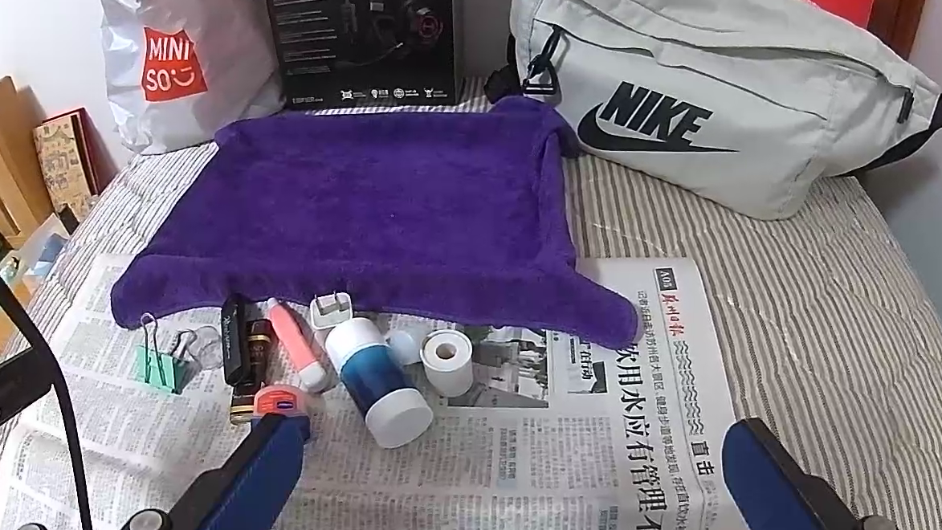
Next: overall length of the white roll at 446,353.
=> Maybe 4.0cm.
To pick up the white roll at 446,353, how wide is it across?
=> It measures about 2.7cm.
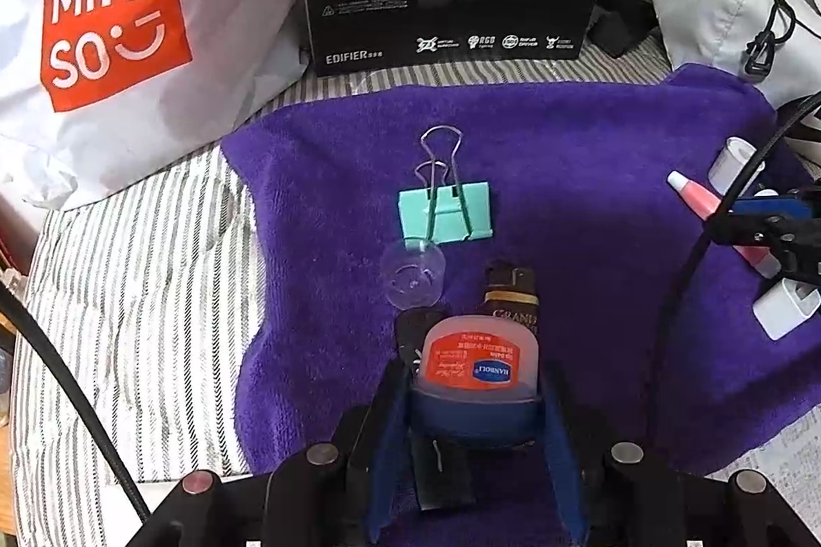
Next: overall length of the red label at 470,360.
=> Maybe 2.6cm.
